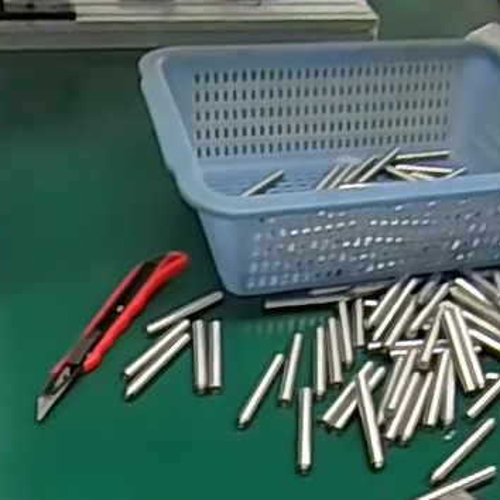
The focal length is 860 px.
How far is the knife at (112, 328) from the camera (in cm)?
51.6
